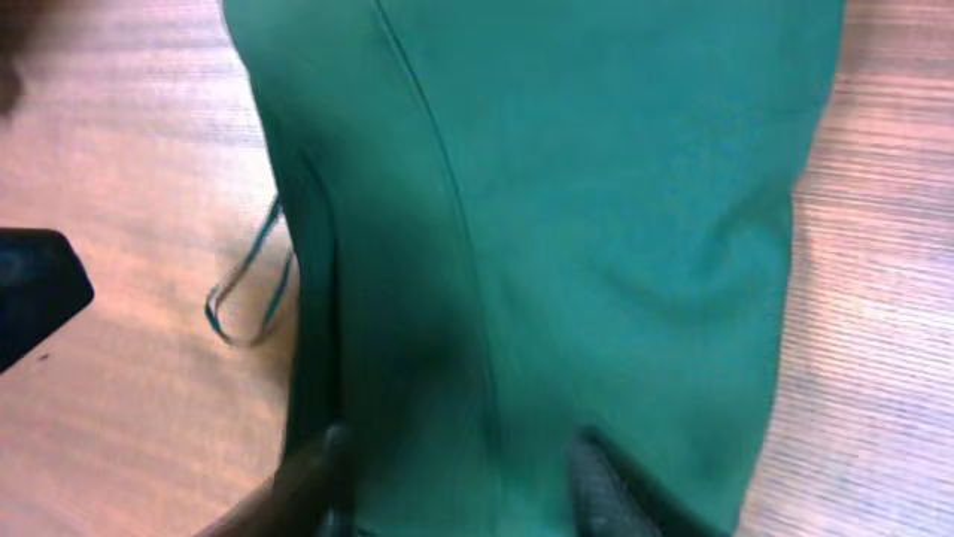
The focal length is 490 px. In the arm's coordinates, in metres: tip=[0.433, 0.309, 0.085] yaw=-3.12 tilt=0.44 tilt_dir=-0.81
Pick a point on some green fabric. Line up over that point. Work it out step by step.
Green fabric: pixel (538, 151)
Where the gripper would land: (543, 339)
Gap right in the picture ≈ -0.002 m
Gap up in the picture ≈ 0.066 m
Picture right, in the arm's axes = (cos(yaw), sin(yaw)) = (cos(-3.12), sin(-3.12)) = (-1.000, -0.022)
Picture up, in the arm's axes = (-sin(yaw), cos(yaw)) = (0.022, -1.000)
Move = gap right * picture right + gap up * picture up = -0.002 * (-1.000, -0.022) + 0.066 * (0.022, -1.000) = (0.003, -0.066) m
Target = tip + move = (0.433, 0.309) + (0.003, -0.066) = (0.436, 0.243) m
Distance to move = sqrt(0.003^2 + (-0.066)^2) = 0.066 m
Already lined up (within 0.02 m)? 0.066 >= 0.02, so no
